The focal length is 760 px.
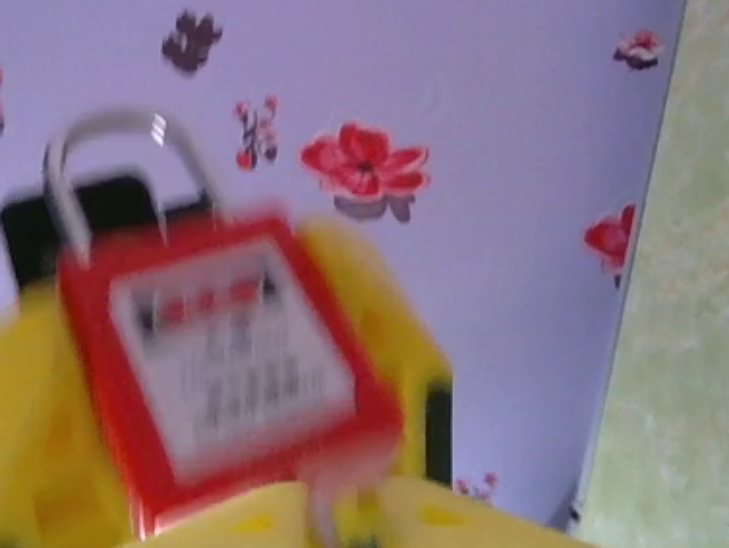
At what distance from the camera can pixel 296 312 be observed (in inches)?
4.49

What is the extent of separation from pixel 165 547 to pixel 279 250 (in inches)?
2.14

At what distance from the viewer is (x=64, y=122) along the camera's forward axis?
2.151ft

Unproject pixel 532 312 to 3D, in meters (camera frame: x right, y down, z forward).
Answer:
(0.158, 0.035, 0.725)

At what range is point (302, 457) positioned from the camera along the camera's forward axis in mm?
103

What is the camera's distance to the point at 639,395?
58.5 cm

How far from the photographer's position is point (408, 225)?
701mm

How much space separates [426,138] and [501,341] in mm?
205

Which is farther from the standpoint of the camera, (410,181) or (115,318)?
(410,181)

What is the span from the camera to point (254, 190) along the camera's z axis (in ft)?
2.24

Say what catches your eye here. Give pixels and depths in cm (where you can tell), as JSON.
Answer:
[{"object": "thin metal key", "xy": [327, 519]}, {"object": "blurred padlock", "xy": [223, 374], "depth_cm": 10.6}]

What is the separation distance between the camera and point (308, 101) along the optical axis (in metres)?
0.67

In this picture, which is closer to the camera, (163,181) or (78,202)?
(78,202)

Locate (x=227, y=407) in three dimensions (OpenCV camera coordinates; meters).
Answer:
(-0.019, 0.018, 0.103)

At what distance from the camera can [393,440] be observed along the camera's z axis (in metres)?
0.11

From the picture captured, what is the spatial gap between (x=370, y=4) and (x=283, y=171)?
16.9 centimetres

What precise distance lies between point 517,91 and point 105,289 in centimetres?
63.1

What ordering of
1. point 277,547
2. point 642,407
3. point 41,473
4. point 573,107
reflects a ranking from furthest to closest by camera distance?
point 573,107 > point 642,407 > point 41,473 > point 277,547
